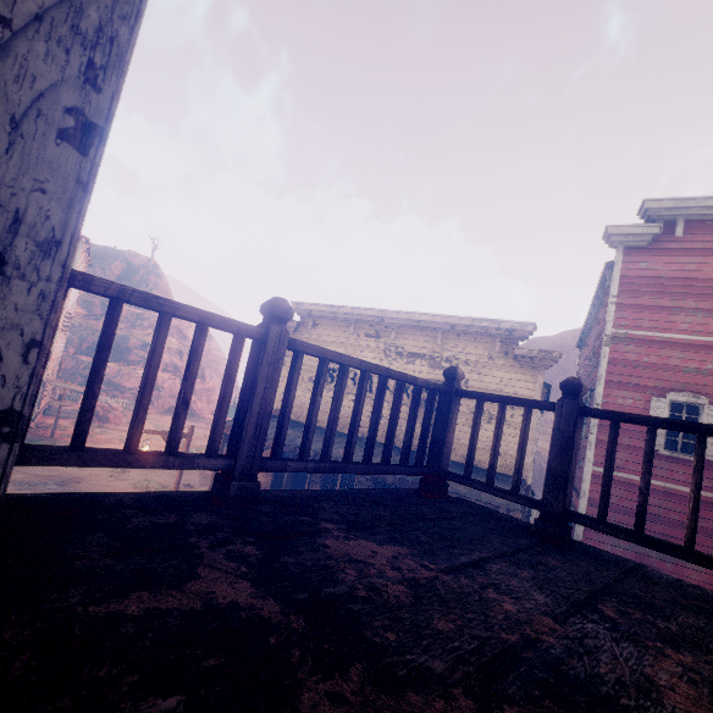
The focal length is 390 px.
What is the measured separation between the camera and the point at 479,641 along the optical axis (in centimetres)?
120

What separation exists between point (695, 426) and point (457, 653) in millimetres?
2067

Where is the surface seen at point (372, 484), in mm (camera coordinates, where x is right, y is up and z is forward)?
(564, -4411, 13426)

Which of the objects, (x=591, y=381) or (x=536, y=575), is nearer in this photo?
(x=536, y=575)

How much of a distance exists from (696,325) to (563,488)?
445 inches

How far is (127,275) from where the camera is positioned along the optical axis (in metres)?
60.7

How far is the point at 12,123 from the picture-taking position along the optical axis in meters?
0.61

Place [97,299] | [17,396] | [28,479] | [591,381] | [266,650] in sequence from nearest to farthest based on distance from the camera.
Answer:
[17,396], [266,650], [591,381], [28,479], [97,299]

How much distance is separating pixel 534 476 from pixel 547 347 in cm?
3370

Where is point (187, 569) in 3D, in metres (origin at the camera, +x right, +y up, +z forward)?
(-0.55, -0.70, 1.27)

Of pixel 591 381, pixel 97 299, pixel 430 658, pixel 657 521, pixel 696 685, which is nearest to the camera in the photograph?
pixel 430 658

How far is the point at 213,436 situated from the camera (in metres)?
2.00

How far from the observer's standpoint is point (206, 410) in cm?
4519

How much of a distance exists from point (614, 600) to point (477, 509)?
133 cm

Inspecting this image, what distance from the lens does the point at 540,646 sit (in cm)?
124

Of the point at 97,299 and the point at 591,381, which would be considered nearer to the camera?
the point at 591,381

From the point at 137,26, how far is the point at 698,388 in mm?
13540

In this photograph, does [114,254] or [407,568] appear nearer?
[407,568]

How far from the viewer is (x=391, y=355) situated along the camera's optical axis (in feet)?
46.3

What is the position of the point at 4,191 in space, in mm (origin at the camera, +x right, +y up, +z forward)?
(-550, 258, 611)

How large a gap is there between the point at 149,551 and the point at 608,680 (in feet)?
4.88

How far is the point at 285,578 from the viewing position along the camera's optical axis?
4.41ft

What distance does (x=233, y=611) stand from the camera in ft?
3.59
